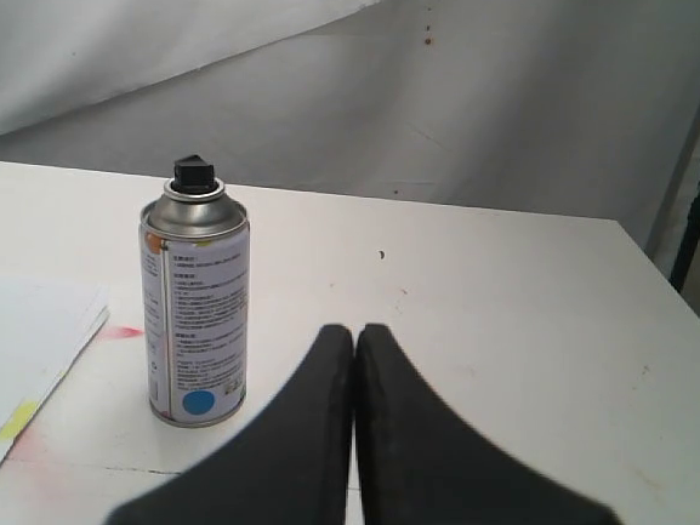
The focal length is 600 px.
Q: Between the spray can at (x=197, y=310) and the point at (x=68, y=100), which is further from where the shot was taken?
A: That would be the point at (x=68, y=100).
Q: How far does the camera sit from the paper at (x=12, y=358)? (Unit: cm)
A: Maybe 40.5 centimetres.
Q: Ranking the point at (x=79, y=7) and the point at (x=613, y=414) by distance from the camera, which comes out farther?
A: The point at (x=79, y=7) sits farther back.
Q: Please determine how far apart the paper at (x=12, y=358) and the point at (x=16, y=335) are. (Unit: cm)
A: Around 2.6 centimetres.
